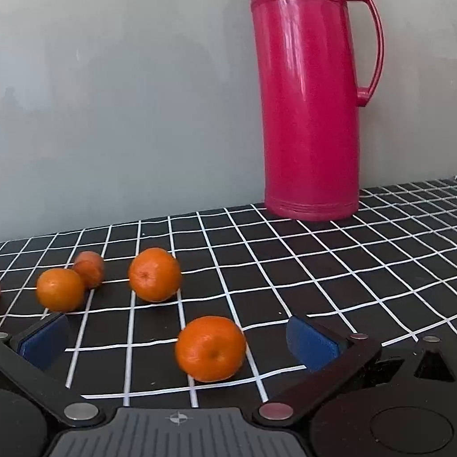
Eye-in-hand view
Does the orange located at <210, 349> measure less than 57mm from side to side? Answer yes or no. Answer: yes
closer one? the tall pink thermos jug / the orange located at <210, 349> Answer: the orange
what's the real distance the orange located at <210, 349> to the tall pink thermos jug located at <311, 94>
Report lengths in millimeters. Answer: 312mm
